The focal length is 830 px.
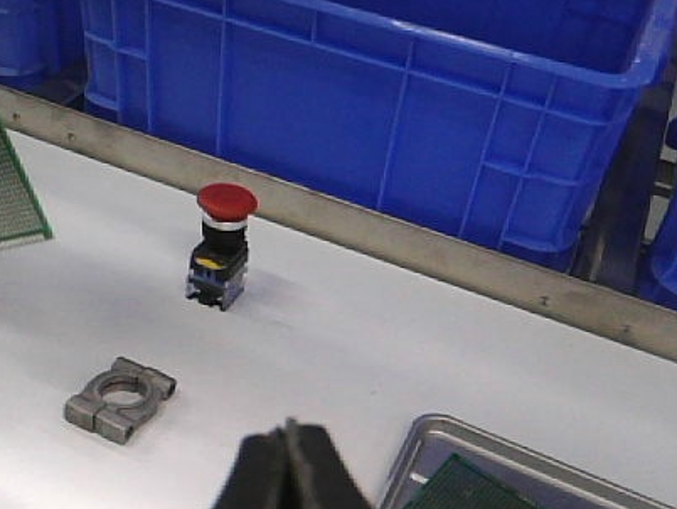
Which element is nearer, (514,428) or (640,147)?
(514,428)

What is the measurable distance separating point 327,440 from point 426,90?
47.5 cm

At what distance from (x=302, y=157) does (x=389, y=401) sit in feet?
0.713

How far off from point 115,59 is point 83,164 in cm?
9.3

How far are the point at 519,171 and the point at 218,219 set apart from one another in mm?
207

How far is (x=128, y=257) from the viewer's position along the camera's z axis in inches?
22.69

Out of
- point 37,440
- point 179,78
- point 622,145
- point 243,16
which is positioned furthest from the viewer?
point 622,145

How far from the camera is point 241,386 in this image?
1.586ft

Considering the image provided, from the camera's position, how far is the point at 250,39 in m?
0.589

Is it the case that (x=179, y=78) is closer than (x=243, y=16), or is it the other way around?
(x=243, y=16)

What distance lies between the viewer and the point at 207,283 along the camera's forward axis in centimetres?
53.3

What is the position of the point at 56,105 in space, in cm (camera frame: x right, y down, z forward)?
(-23.7, -12.5, 68.4)

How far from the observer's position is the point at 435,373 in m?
0.531

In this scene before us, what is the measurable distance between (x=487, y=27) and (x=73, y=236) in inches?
18.35

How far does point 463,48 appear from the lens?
53.2cm

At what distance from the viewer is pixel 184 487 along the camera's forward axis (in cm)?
41.1

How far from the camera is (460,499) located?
17.23 inches

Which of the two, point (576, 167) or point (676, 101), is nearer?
point (576, 167)

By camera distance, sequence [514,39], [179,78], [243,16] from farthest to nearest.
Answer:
[514,39], [179,78], [243,16]

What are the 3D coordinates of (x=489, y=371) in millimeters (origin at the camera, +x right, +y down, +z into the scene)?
(96, 75, 543)

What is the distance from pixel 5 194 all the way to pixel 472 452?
284 mm

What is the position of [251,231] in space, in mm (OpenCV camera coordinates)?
(-67, -18, 636)

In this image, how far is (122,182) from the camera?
2.176ft
